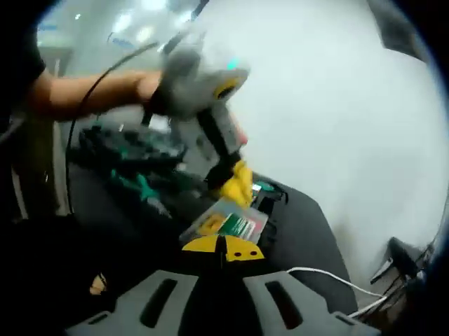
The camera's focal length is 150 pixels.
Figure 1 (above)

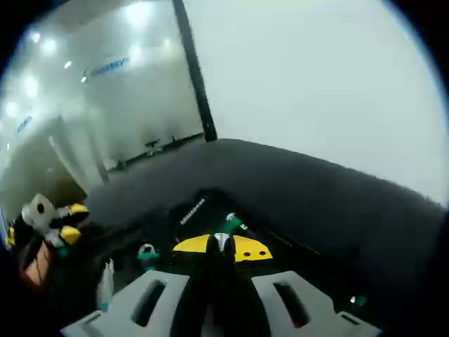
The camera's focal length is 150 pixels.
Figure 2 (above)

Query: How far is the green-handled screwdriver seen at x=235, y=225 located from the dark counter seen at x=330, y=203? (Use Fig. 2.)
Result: Roughly 13.5 cm.
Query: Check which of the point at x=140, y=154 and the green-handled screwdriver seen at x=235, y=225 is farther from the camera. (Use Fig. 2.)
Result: the point at x=140, y=154
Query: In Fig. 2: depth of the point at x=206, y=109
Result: About 70.9 cm from the camera.
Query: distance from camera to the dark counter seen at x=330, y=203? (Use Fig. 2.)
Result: Estimated at 16.1 cm.
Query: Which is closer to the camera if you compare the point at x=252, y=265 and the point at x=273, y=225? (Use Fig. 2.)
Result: The point at x=252, y=265 is closer to the camera.
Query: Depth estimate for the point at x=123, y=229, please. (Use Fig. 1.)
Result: It's about 11.9 cm away.
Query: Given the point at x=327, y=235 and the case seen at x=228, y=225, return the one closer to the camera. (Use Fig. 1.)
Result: The case seen at x=228, y=225 sits closer.
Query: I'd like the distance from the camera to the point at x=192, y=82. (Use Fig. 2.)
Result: The camera is 66.2 cm from the point at x=192, y=82.
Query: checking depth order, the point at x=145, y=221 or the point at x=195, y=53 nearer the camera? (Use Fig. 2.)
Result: The nearer one is the point at x=145, y=221.
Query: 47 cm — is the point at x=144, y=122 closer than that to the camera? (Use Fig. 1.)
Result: no
